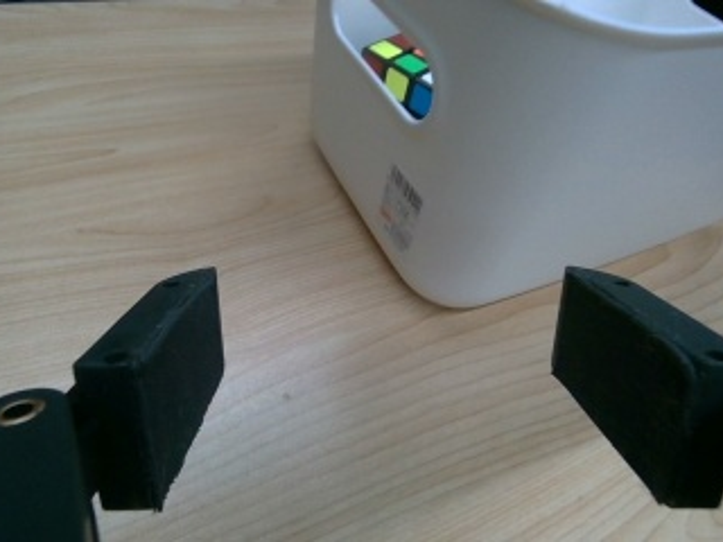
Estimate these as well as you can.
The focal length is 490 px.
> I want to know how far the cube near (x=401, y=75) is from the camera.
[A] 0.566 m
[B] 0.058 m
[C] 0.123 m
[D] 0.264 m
D
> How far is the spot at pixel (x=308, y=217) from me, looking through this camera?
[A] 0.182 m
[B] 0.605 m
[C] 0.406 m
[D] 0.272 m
D
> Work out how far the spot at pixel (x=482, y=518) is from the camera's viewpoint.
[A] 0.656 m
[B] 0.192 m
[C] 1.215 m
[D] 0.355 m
B
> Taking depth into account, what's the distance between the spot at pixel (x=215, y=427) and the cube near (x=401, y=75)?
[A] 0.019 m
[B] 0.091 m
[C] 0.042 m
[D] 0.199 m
D
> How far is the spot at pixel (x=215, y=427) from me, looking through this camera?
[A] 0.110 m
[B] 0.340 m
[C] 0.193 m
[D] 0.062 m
C
